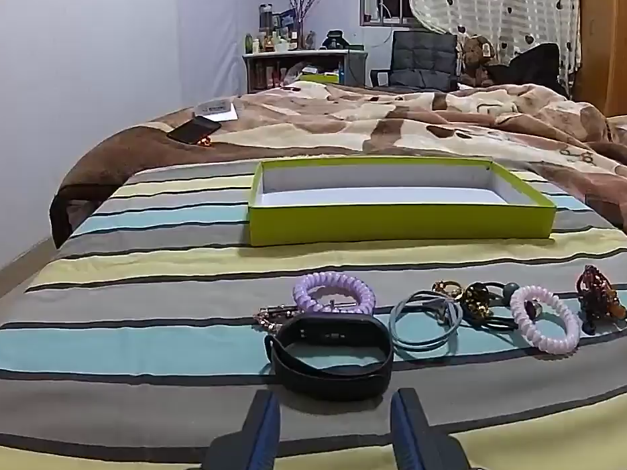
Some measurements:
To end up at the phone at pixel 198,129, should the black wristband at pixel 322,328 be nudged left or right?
Left
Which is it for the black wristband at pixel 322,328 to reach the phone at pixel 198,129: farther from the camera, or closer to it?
Farther
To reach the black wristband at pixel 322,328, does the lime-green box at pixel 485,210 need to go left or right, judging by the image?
Left
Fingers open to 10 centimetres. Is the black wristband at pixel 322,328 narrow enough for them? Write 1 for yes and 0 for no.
1
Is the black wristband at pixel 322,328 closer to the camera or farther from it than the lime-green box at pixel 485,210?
Closer
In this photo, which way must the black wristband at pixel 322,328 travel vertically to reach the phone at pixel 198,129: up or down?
Up
